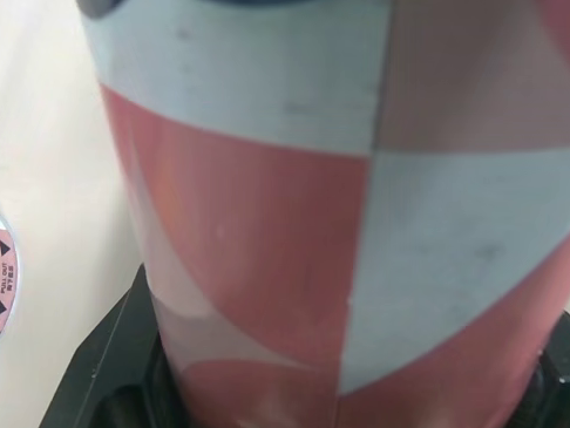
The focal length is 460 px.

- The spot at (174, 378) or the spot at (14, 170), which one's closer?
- The spot at (174, 378).
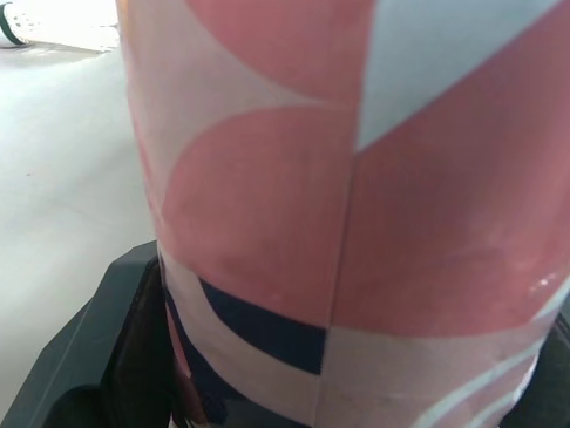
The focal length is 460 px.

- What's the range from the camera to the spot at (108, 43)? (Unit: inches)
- 11.3 in, roughly.
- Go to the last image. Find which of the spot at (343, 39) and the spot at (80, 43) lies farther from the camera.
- The spot at (80, 43) is the more distant one.
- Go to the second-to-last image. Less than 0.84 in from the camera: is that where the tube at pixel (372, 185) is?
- Nope
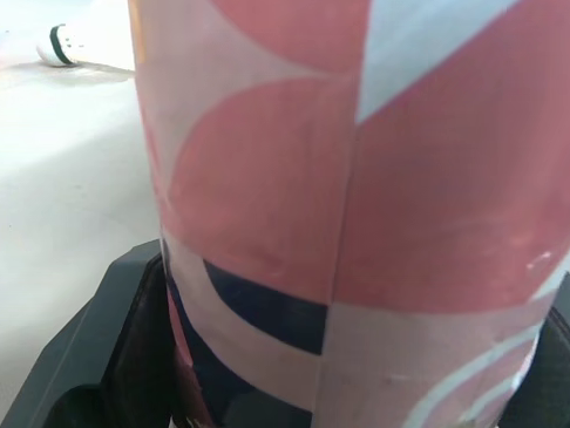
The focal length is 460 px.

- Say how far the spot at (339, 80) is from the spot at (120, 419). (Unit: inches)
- Close to 2.0 in.
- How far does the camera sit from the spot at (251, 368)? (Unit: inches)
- Roughly 2.2 in from the viewpoint.
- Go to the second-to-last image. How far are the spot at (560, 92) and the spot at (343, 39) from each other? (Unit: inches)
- Estimated: 0.8 in.
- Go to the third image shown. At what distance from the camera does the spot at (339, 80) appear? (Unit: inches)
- Approximately 1.7 in.
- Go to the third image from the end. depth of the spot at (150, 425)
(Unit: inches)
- 2.3 in or so.
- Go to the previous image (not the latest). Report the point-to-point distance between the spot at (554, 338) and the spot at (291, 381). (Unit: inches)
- About 1.5 in apart.
